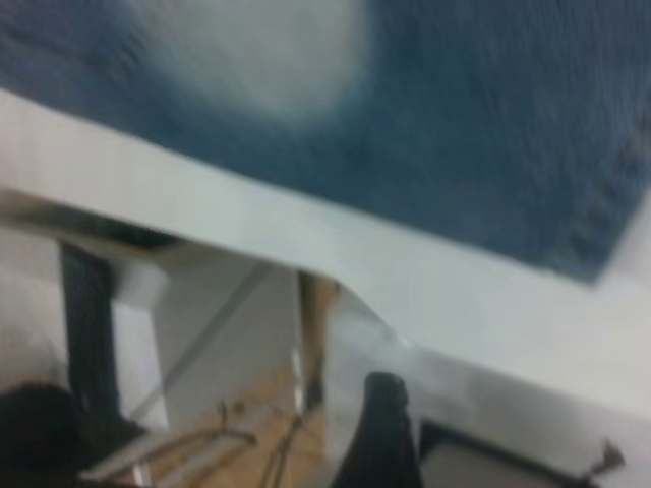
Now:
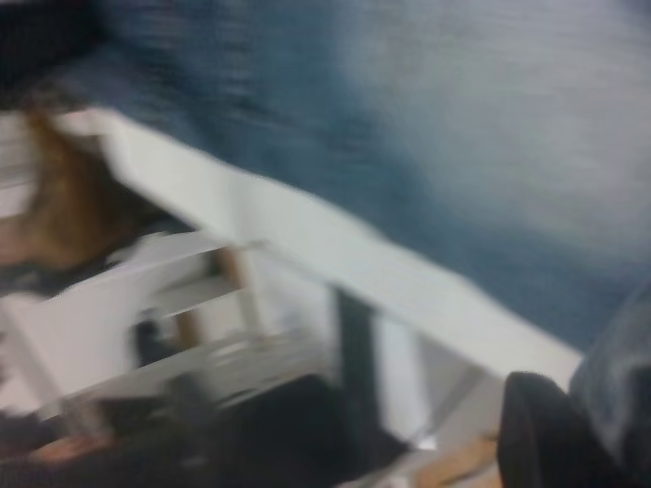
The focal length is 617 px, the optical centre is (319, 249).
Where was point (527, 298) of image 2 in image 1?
[245, 171]
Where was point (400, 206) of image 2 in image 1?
[139, 113]
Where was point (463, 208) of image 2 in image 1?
[193, 106]
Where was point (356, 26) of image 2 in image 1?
out of view
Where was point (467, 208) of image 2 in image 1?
[196, 105]
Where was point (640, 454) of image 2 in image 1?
on the gripper
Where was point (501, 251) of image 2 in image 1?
[225, 136]
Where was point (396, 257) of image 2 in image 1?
[137, 165]
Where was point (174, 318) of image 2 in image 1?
out of view
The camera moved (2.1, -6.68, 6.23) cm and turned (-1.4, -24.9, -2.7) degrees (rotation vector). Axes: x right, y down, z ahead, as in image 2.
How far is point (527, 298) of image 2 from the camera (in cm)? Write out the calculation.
In image 1: (245, 171)
Lens distortion: small
Without the rotation = (245, 171) rotated by (1.4, 24.9, 2.7) degrees = (525, 155)
Shift in y = 155 - 298 = -143 px
Pixels from centre = 155 - 249 = -94 px
Depth = (focal length * move down - pixels from centre * move ahead) / shift = (617 * (-6.68) - (-94) * 6.23) / (-143) = (-4121.56 - (-585.62)) / (-143) = -3535.94 / (-143) = 24.7 cm
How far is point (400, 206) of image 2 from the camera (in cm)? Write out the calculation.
In image 1: (139, 113)
Lens distortion: small
Without the rotation = (139, 113) rotated by (1.4, 24.9, 2.7) degrees = (419, 99)
Shift in y = 99 - 206 = -107 px
Pixels from centre = 99 - 249 = -150 px
Depth = (focal length * move down - pixels from centre * move ahead) / shift = (617 * (-6.68) - (-150) * 6.23) / (-107) = (-4121.56 - (-934.5)) / (-107) = -3187.06 / (-107) = 29.8 cm
